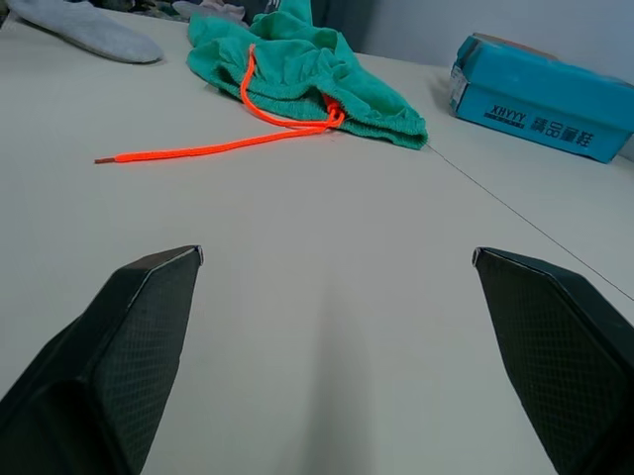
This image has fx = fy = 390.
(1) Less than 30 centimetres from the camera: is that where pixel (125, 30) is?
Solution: No
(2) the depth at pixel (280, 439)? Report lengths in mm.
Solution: I'd say 124 millimetres.
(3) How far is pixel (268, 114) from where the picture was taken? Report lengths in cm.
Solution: Close to 36.7 centimetres.
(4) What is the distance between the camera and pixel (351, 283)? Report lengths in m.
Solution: Roughly 0.194 metres.
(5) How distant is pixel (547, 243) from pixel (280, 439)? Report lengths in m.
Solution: Around 0.244 metres.
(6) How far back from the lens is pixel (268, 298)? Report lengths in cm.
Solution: Pixel (268, 298) sits about 17.5 centimetres away.
